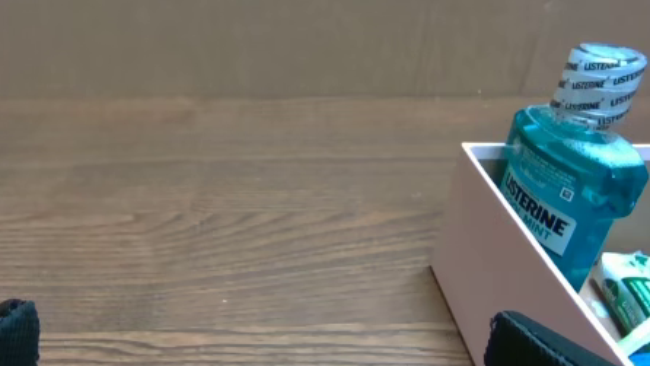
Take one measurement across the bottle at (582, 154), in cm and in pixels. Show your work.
True size: about 7.0 cm
Opposite edges: (518, 112), (640, 192)
Size in pixels = sqrt((640 - 518)^2 + (192 - 112)^2) = 146 px
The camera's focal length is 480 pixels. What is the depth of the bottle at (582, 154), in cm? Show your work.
Distance from the camera = focal length * true size / size in pixels = 480 * 7.0 / 146 = 23.0 cm
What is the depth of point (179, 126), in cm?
53.6
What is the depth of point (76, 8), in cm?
54.1
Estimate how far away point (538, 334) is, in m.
0.080
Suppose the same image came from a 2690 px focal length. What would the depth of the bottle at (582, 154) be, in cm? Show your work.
Distance from the camera = focal length * true size / size in pixels = 2690 * 7.0 / 146 = 129.0 cm
